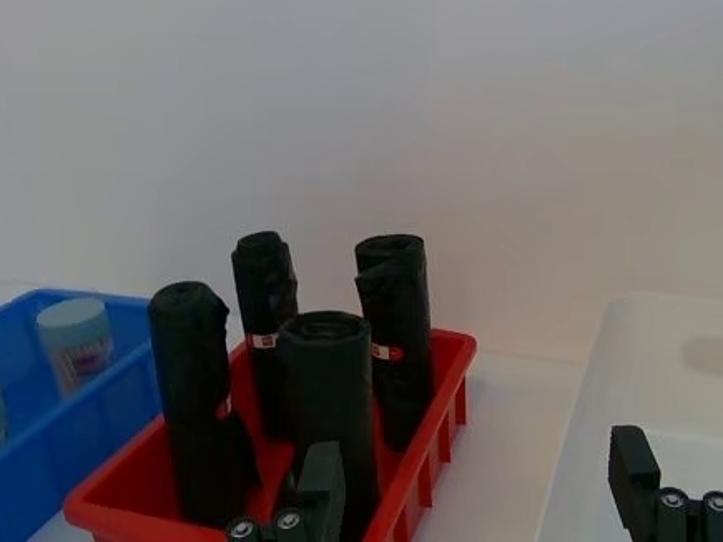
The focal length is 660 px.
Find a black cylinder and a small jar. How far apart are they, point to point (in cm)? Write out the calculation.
Black cylinder: at (324, 344), depth ≈ 32.3 cm
Small jar: at (73, 325), depth ≈ 51.2 cm
Difference across the image ≈ 23.8 cm
Depth difference = 51.2 - 32.3 = 18.9 cm
Straight-line distance = √(difference across the image² + depth difference²) = √(23.8² + 18.9²) = 30.4 cm
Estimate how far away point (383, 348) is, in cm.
45.2
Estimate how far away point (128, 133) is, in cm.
65.6
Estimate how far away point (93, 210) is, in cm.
70.8
